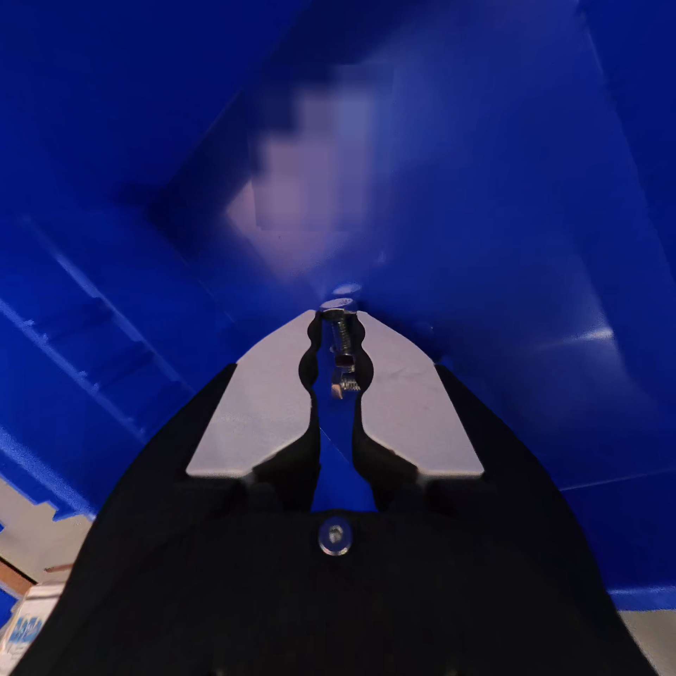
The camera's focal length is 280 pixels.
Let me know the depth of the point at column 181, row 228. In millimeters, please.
152 mm.
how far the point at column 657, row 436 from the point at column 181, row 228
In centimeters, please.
26.5 cm.
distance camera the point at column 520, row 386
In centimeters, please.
14.7 cm.
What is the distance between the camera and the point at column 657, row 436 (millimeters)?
141 mm.
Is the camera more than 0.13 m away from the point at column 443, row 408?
No.
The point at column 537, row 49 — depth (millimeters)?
94 mm.
